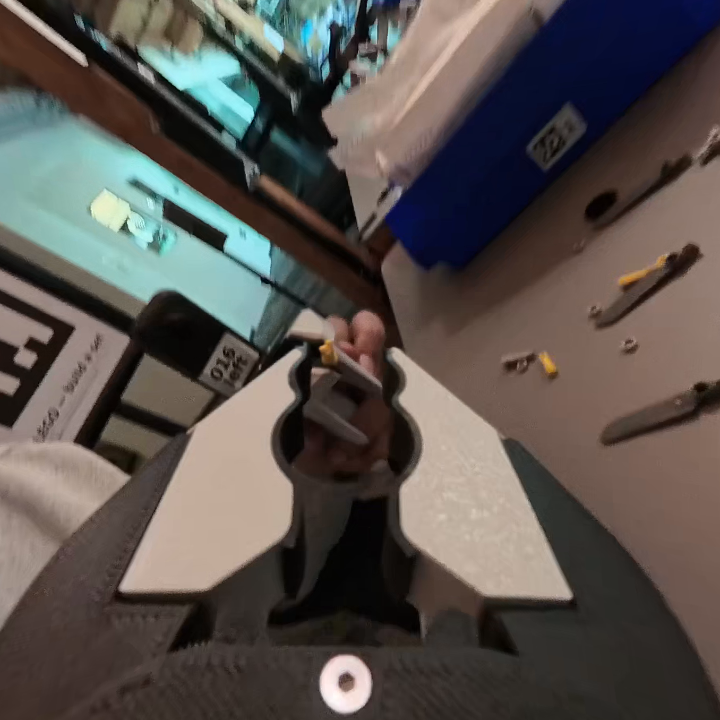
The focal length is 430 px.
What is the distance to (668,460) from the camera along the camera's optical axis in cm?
20.7

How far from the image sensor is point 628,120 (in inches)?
14.17

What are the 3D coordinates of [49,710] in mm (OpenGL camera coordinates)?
(-37, -42, -47)

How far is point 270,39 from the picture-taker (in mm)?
5057

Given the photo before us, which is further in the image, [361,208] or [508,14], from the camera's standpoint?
[361,208]

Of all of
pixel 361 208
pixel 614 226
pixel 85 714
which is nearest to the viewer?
pixel 85 714

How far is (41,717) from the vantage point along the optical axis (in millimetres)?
46

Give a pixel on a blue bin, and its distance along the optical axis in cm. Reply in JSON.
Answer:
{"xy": [556, 121], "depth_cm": 36.6}

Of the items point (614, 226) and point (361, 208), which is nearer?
point (614, 226)

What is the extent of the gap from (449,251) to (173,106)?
415mm

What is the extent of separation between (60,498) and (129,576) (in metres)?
0.307

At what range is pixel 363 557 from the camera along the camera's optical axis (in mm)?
330

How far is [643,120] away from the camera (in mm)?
346

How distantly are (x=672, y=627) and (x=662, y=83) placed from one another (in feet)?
1.399

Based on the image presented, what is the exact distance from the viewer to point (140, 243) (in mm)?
4368

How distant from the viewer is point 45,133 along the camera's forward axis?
455.6cm

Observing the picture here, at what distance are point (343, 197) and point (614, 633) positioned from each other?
7.586 ft

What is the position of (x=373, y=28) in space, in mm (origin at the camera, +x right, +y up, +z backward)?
(39, 1071, -1476)
